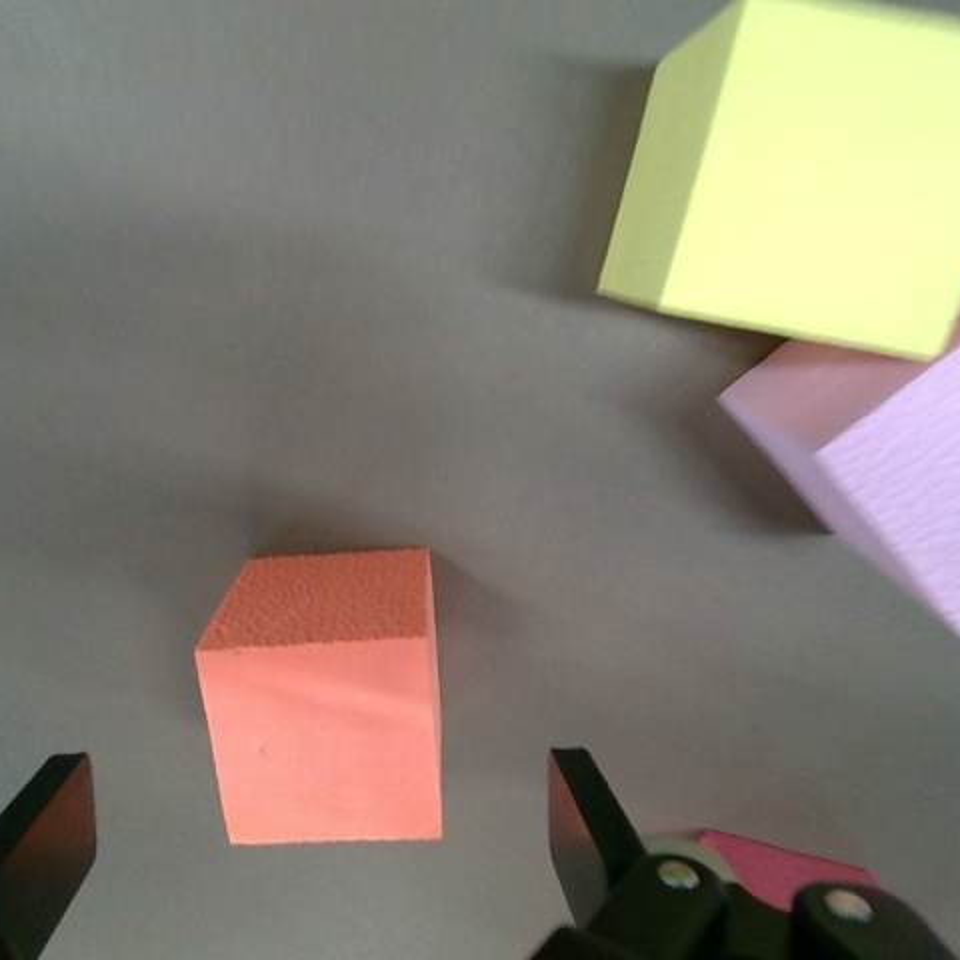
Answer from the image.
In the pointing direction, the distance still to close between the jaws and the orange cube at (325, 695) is 29 millimeters.
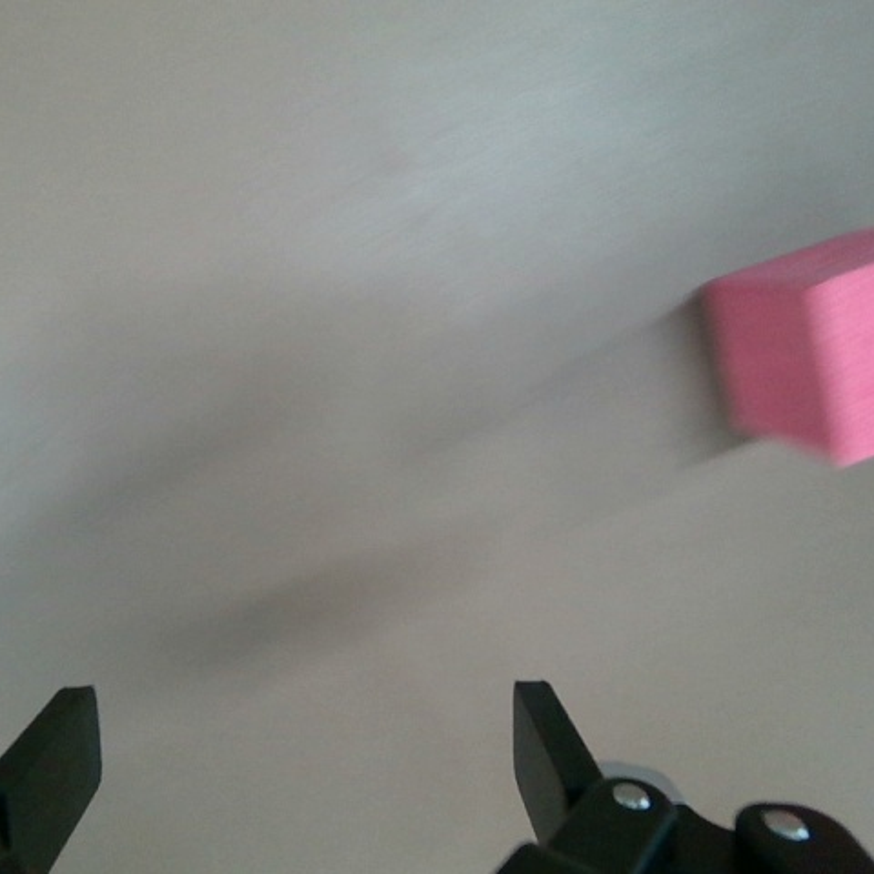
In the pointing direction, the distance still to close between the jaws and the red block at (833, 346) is 57 millimeters.
